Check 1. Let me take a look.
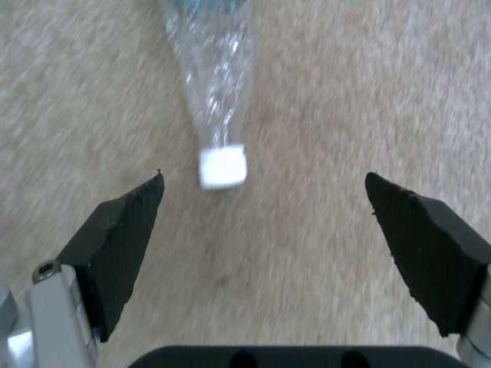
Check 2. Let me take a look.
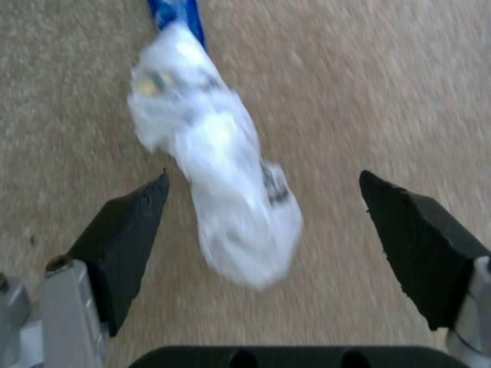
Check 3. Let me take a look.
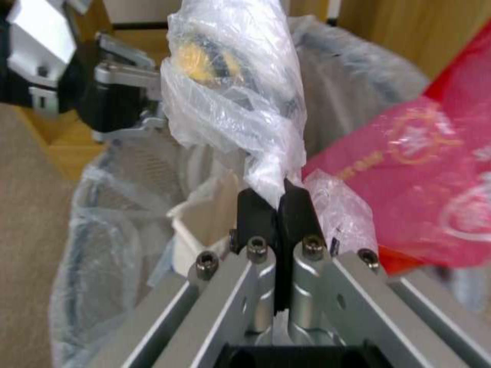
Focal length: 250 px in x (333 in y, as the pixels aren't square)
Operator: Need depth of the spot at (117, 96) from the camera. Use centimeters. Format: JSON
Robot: {"estimate_cm": 19.9}
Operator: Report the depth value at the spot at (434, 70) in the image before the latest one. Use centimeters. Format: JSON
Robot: {"estimate_cm": 24.3}
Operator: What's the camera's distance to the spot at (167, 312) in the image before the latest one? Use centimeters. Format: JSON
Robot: {"estimate_cm": 19.2}
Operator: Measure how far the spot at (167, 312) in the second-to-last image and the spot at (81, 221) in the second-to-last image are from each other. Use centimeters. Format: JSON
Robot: {"estimate_cm": 8.7}
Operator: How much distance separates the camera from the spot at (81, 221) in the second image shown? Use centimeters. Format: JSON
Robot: {"estimate_cm": 19.5}
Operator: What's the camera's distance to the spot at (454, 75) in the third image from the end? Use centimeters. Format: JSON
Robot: {"estimate_cm": 24.7}
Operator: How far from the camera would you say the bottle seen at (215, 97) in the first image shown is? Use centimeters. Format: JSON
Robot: {"estimate_cm": 21.7}
